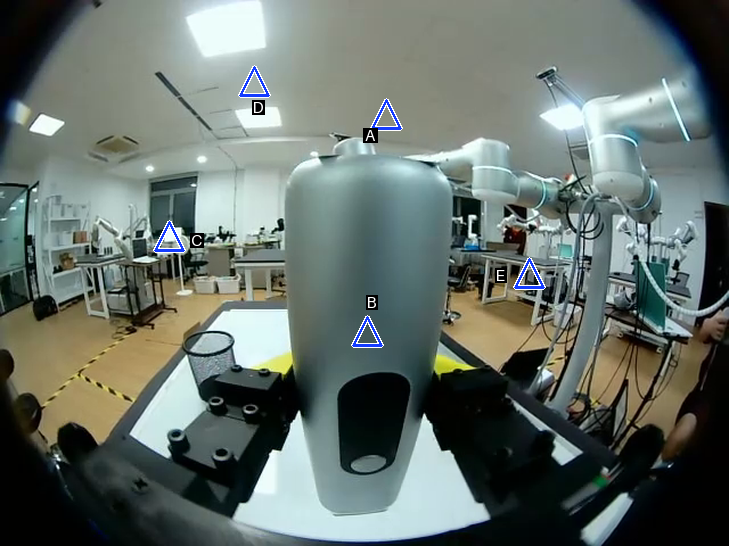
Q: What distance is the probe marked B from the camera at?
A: 7 centimeters.
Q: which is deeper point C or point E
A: Point C.
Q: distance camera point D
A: 177 centimeters.
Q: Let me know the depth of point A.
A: 283 centimeters.
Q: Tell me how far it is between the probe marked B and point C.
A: 630 centimeters.
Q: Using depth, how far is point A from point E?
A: 329 centimeters.
